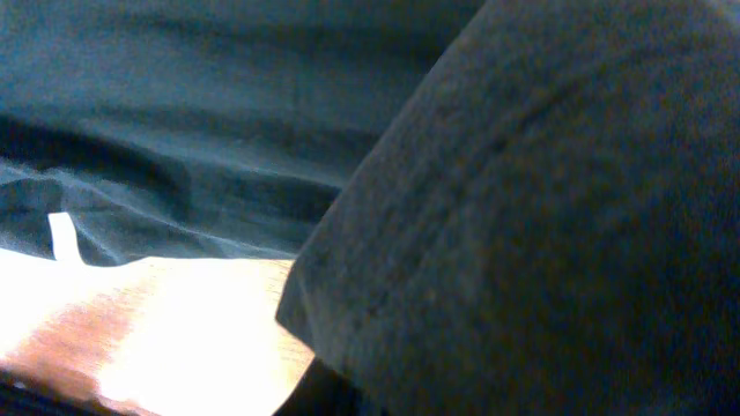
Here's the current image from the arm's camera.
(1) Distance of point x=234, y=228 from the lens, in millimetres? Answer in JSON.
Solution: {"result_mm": 198}
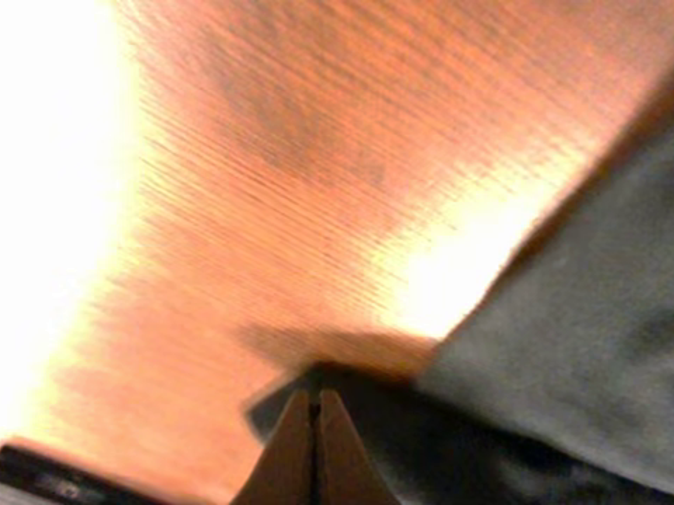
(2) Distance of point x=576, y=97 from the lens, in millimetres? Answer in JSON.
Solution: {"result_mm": 80}
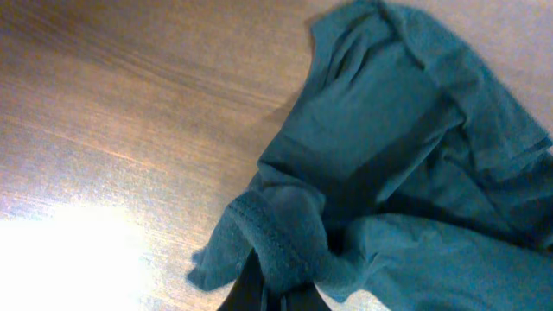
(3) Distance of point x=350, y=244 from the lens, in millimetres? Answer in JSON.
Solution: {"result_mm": 301}
